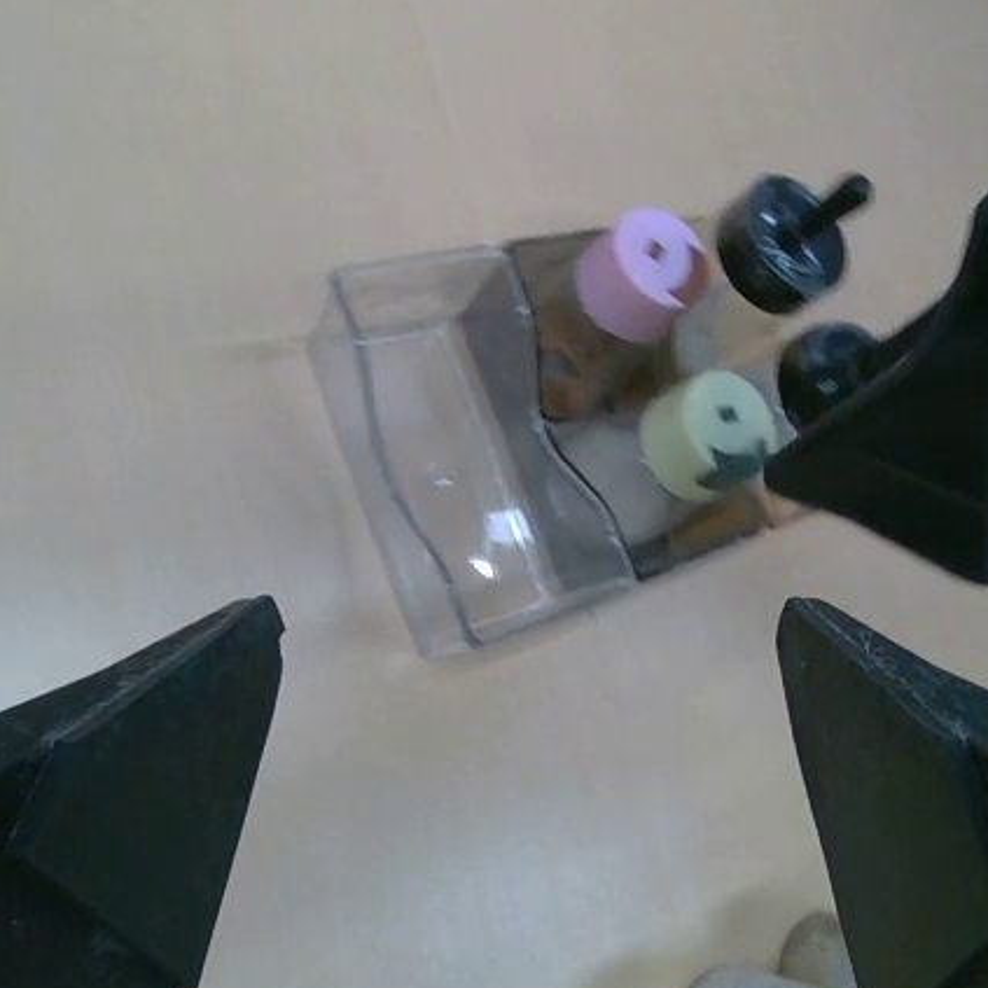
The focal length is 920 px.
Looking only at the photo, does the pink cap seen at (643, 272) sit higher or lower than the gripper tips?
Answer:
Higher.
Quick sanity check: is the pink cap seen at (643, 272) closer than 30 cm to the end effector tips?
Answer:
Yes.
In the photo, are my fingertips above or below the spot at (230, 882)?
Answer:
Above.
